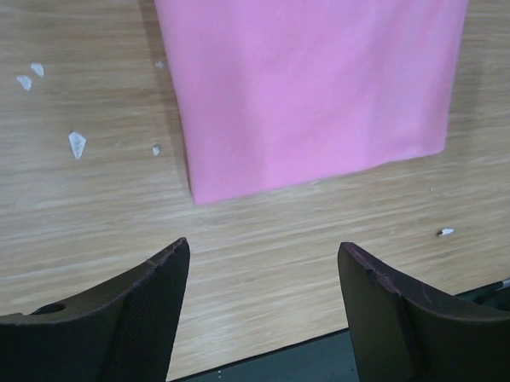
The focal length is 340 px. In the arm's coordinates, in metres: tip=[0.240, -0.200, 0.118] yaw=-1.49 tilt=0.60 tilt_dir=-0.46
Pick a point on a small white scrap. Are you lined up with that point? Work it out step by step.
Small white scrap: pixel (78, 141)
Spot straight below the gripper: (219, 183)
Gap right in the picture ≈ -0.085 m
Gap up in the picture ≈ 0.033 m
Picture right, in the arm's axes = (cos(yaw), sin(yaw)) = (cos(-1.49), sin(-1.49)) = (0.081, -0.997)
Picture up, in the arm's axes = (-sin(yaw), cos(yaw)) = (0.997, 0.081)
Move = gap right × picture right + gap up × picture up = -0.085 × (0.081, -0.997) + 0.033 × (0.997, 0.081) = (0.026, 0.087) m
Goal = tip + move = (0.240, -0.200) + (0.026, 0.087) = (0.266, -0.113) m
Length of the move = √(0.026² + 0.087²) = 0.091 m
Lined up (within 0.02 m)? 0.091 ≥ 0.02, so no
